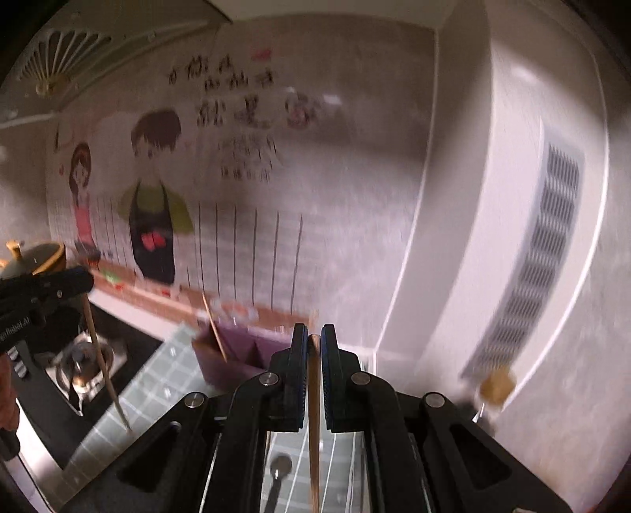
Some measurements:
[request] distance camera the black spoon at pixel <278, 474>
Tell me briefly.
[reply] Roughly 26.8 cm from the viewpoint.
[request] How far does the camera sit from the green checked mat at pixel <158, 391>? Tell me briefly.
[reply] Depth: 35.3 cm.
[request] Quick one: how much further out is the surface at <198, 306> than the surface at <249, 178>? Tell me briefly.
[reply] 13.4 cm, approximately.
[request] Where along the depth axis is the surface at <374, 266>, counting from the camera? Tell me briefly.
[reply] Roughly 40.9 cm.
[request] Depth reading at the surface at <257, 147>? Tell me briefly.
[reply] The surface at <257, 147> sits about 35.9 cm away.
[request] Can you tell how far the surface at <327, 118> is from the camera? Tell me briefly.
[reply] Somewhere near 32.5 cm.
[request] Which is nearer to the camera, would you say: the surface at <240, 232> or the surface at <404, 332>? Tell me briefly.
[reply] The surface at <404, 332> sits closer.
